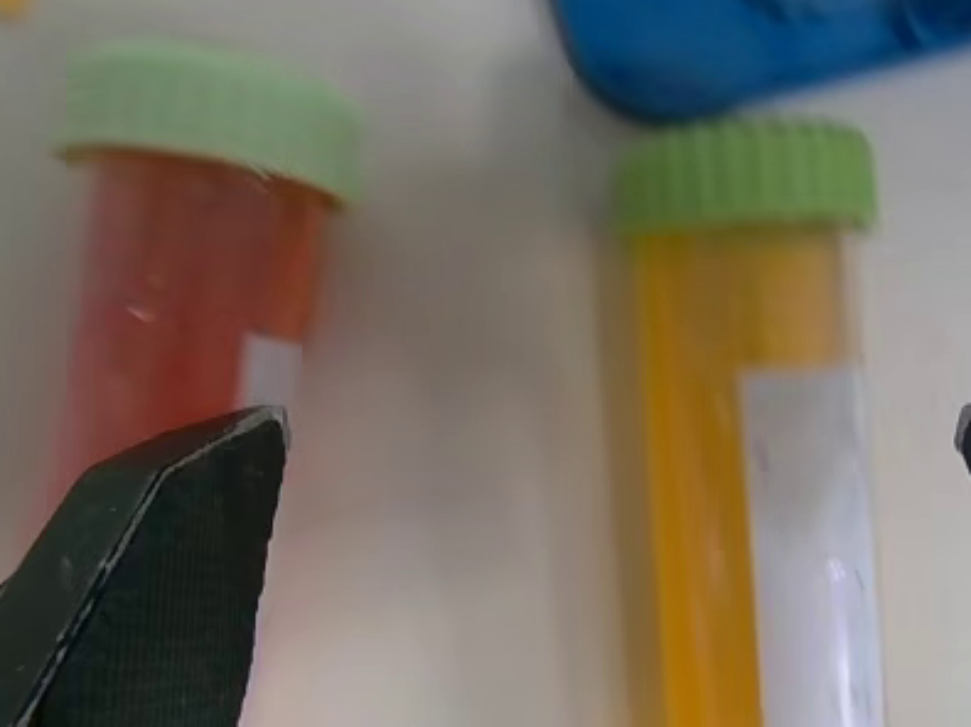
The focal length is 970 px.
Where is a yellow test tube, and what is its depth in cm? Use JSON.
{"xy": [738, 217], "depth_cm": 11.6}
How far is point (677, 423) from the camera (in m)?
0.120
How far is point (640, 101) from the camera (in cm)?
13.8
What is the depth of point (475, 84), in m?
0.137
